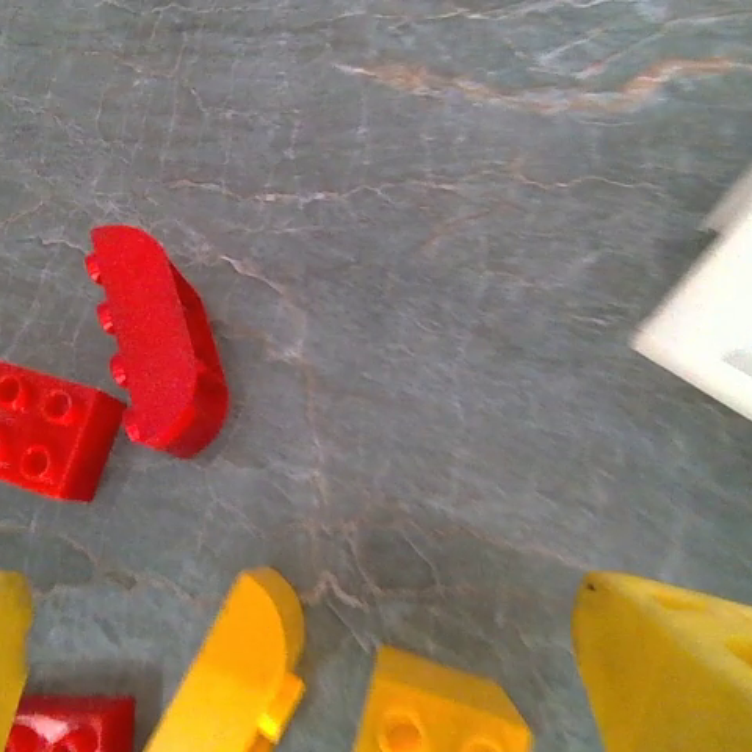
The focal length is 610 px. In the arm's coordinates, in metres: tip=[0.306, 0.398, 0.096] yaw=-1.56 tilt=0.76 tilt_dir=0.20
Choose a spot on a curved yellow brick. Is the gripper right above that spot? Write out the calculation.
Curved yellow brick: pixel (237, 697)
Where the gripper would land: (349, 580)
Gap right in the picture: about -0.022 m
Gap up in the picture: about -0.023 m
Picture right, in the arm's axes = (cos(yaw), sin(yaw)) = (cos(-1.56), sin(-1.56)) = (0.011, -1.000)
Picture up, in the arm's axes = (-sin(yaw), cos(yaw)) = (1.000, 0.011)
Move = gap right * picture right + gap up * picture up = -0.022 * (0.011, -1.000) + (-0.023) * (1.000, 0.011) = (-0.023, 0.022) m
Target = tip + move = (0.306, 0.398) + (-0.023, 0.022) = (0.283, 0.420) m
Distance to move = sqrt((-0.023)^2 + 0.022^2) = 0.032 m
Lined up (within 0.02 m)? 0.032 >= 0.02, so no
